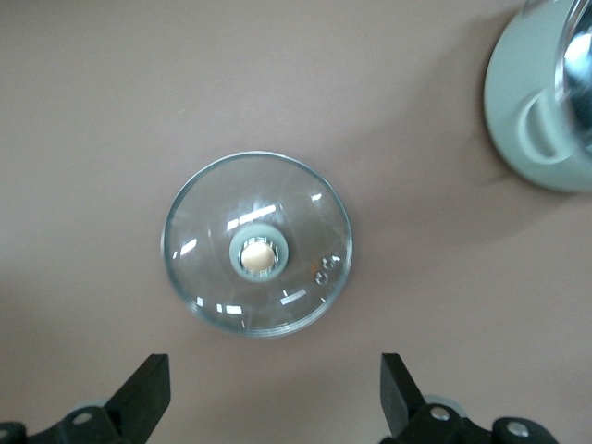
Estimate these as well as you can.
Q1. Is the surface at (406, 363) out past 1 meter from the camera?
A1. Nope.

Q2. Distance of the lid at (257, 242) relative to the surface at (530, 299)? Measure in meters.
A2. 0.387 meters.

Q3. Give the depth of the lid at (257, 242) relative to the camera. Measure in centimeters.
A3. 41.8 centimeters.

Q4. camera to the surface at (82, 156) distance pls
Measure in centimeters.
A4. 42.6 centimeters.

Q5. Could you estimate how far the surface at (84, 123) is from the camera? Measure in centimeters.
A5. 42.1 centimeters.

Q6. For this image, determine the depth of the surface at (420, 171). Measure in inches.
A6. 18.0 inches.

